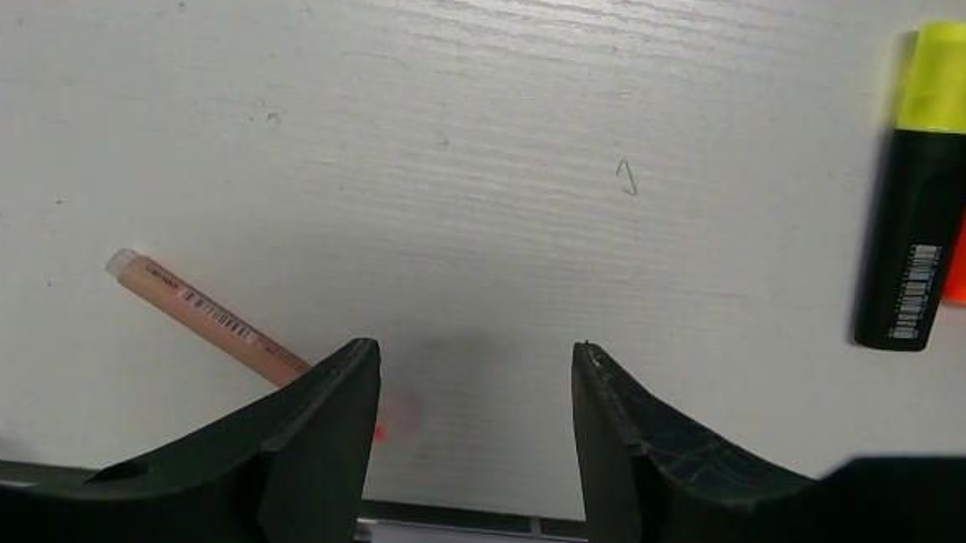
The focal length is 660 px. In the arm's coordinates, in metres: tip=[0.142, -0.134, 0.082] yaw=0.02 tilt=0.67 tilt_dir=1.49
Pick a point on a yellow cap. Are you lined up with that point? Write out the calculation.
Yellow cap: pixel (958, 60)
Going straight down, the gripper lands at: (465, 281)
Offset right in the image: about 0.148 m
Offset up in the image: about 0.070 m
Image right, in the arm's axes = (cos(yaw), sin(yaw)) = (cos(0.02), sin(0.02)) = (1.000, 0.020)
Image up, in the arm's axes = (-sin(yaw), cos(yaw)) = (-0.020, 1.000)
Move = offset right * image right + offset up * image up = 0.148 * (1.000, 0.020) + 0.070 * (-0.020, 1.000) = (0.147, 0.073) m
Target = tip + move = (0.142, -0.134) + (0.147, 0.073) = (0.289, -0.061) m
Length of the move = sqrt(0.147^2 + 0.073^2) = 0.164 m
Lined up (within 0.02 m)? 0.164 >= 0.02, so no
